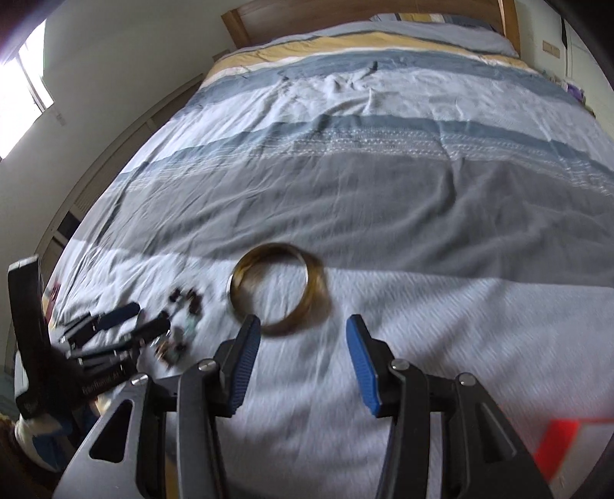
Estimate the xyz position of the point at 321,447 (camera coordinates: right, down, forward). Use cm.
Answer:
(1.1, 12.0, 11.4)

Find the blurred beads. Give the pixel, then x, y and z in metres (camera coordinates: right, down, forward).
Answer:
(195, 303), at (-0.099, 0.040, 0.197)

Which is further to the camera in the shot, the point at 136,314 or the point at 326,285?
the point at 136,314

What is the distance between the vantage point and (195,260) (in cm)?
23.1

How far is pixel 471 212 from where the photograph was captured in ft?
0.55

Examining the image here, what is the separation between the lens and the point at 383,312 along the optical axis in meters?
0.15

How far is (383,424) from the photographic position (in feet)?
0.37

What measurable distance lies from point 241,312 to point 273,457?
0.12 metres

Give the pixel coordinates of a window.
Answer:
[23, 96]

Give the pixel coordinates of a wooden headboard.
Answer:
[345,7]

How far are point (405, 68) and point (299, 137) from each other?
44.4 centimetres

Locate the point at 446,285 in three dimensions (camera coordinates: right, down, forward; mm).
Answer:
(102, 19, 145)

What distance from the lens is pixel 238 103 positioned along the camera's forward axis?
0.53m

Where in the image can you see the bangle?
(318, 286)

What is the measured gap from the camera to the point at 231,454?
0.391 ft

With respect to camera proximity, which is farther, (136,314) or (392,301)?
(136,314)

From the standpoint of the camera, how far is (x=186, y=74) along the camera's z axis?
124.7 centimetres

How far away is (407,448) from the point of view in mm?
41

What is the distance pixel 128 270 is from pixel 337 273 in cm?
29.0

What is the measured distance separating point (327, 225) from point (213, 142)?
0.34 metres

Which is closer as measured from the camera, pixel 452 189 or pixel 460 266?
pixel 460 266
